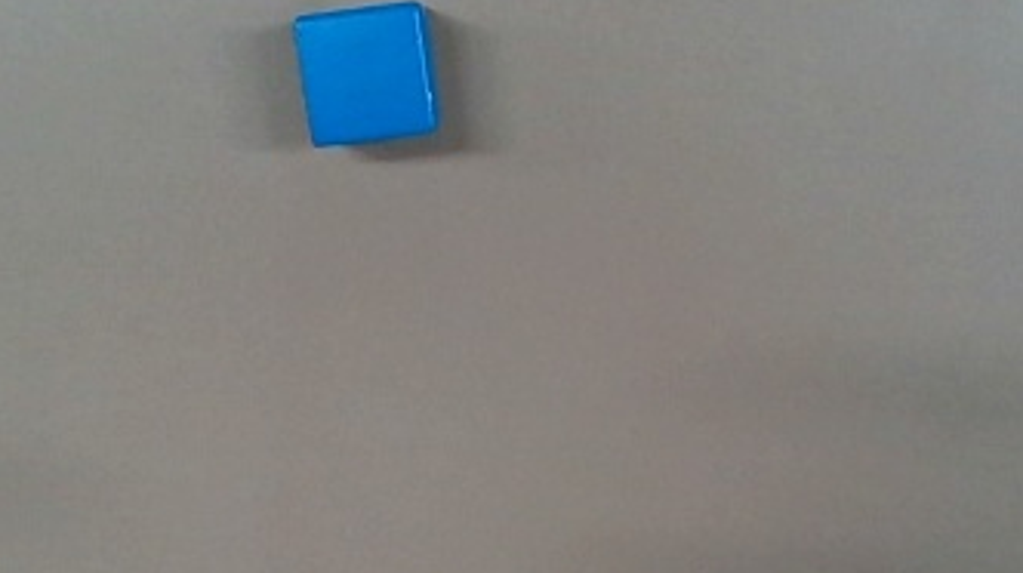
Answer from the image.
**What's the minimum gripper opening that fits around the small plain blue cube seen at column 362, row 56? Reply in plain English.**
The physical width of the small plain blue cube seen at column 362, row 56 comes out to 5.1 centimetres.

